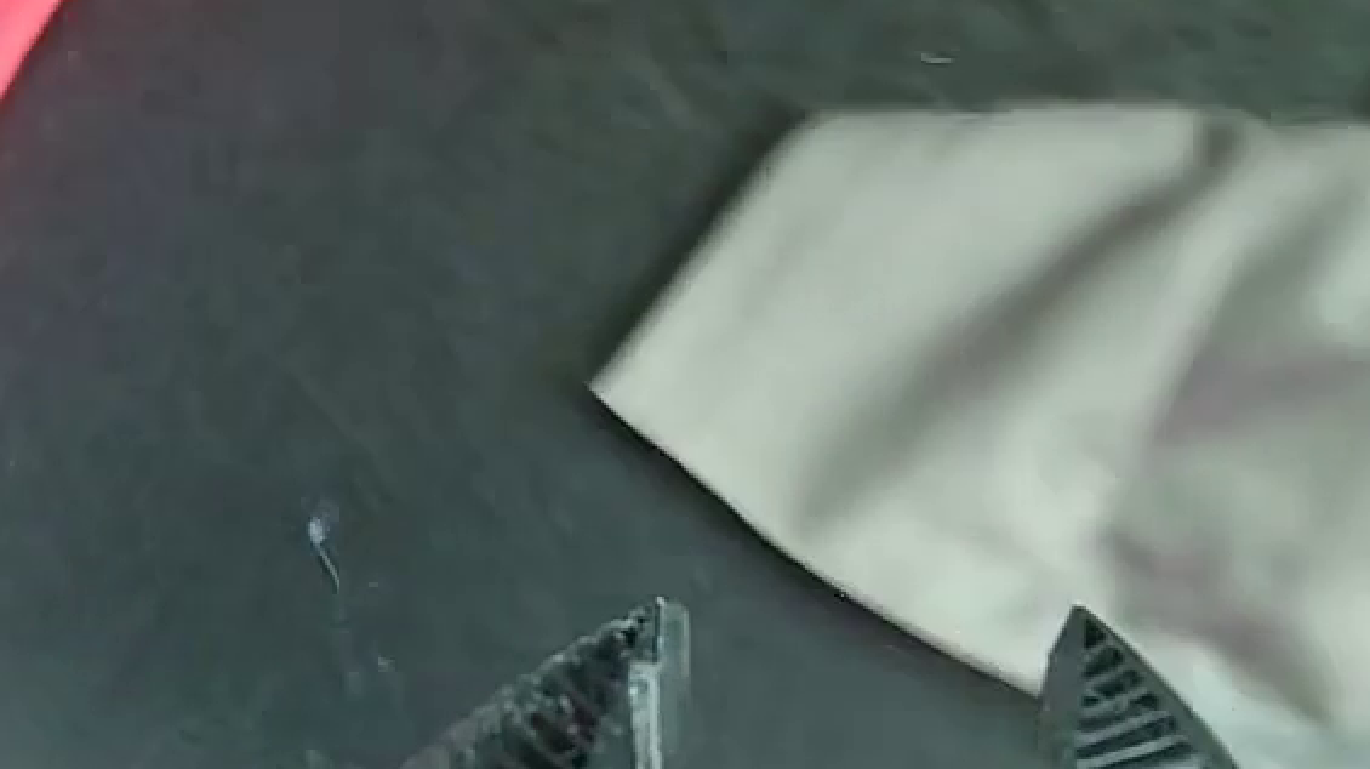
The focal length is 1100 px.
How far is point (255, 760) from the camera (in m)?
0.25
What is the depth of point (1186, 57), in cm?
21.2
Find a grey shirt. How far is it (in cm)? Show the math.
Location: (1094, 360)
Endpoints: (1019, 686), (1293, 124)
Apparent span = √((1293 − 1019)² + (686 − 124)²) = 625 px
Actual span ≈ 12.3 cm
Distance from the camera = focal length × actual span / apparent span = 1100 × 12.3 / 625 = 21.6 cm
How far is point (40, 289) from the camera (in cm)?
22.7
